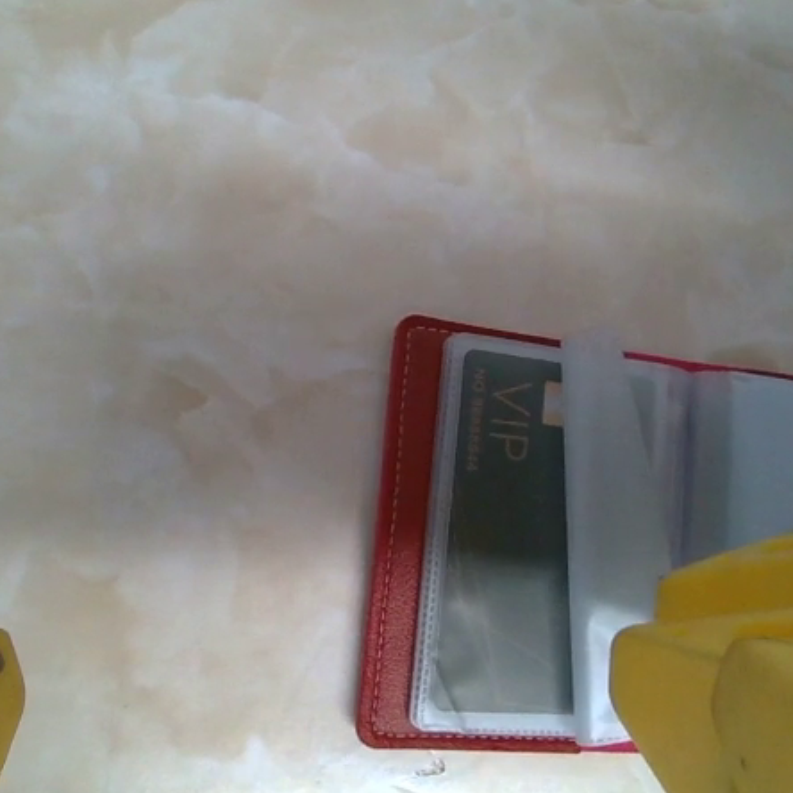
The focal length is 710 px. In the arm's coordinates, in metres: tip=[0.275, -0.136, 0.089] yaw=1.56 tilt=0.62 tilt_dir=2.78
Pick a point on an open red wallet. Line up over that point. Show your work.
Open red wallet: at (384, 515)
Going straight down, the gripper lands at: (290, 594)
Gap right in the picture ≈ 0.022 m
Gap up in the picture ≈ 0.019 m
Picture right, in the arm's axes = (cos(yaw), sin(yaw)) = (cos(1.56), sin(1.56)) = (0.011, 1.000)
Picture up, in the arm's axes = (-sin(yaw), cos(yaw)) = (-1.000, 0.011)
Move = gap right * picture right + gap up * picture up = 0.022 * (0.011, 1.000) + 0.019 * (-1.000, 0.011) = (-0.019, 0.022) m
Goal = tip + move = (0.275, -0.136) + (-0.019, 0.022) = (0.256, -0.114) m
Length of the move = sqrt((-0.019)^2 + 0.022^2) = 0.029 m
Lined up already (within 0.02 m)? 0.029 >= 0.02, so no
